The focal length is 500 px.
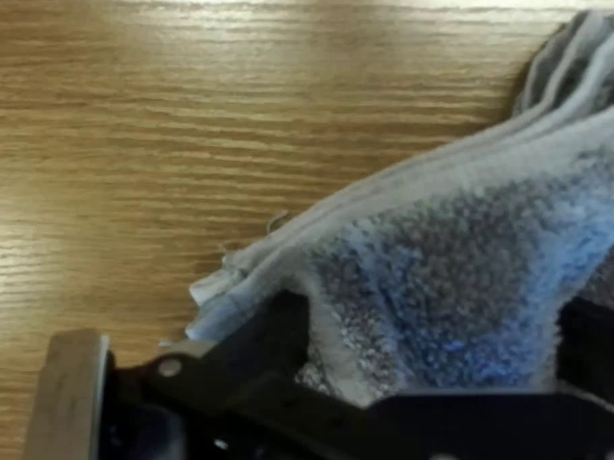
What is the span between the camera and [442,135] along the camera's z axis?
0.14 m

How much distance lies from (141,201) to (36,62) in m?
0.05

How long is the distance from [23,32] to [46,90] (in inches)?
0.68

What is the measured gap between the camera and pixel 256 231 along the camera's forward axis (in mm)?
156

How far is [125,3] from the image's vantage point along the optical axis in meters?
0.14

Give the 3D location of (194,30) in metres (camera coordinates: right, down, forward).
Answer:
(-0.032, -0.058, 0.145)

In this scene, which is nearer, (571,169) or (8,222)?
(571,169)

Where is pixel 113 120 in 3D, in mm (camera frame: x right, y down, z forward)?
(-59, -33, 154)

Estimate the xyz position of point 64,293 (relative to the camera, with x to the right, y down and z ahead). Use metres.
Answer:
(-0.080, 0.021, 0.169)

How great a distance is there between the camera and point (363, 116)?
145 millimetres

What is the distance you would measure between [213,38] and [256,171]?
1.58 inches

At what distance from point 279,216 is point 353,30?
0.06m

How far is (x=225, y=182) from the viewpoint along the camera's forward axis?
0.15 m

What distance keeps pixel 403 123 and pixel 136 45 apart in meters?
0.08

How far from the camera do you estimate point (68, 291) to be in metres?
0.17

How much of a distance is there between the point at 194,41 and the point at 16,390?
0.13m

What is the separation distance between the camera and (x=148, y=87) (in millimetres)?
150

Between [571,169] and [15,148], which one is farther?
[15,148]

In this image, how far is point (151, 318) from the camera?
16.7cm

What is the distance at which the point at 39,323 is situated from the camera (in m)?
0.17
